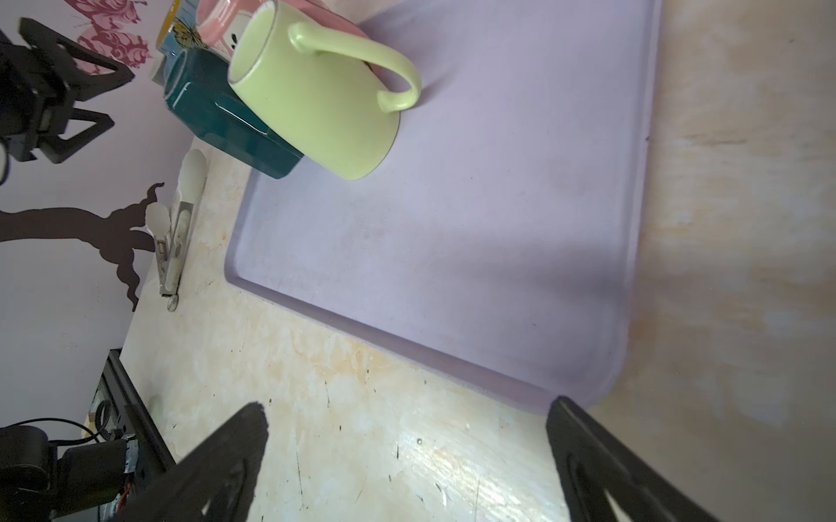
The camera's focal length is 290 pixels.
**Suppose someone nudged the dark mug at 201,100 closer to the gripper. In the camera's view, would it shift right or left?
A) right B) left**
A

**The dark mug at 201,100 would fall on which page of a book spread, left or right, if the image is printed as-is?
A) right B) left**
B

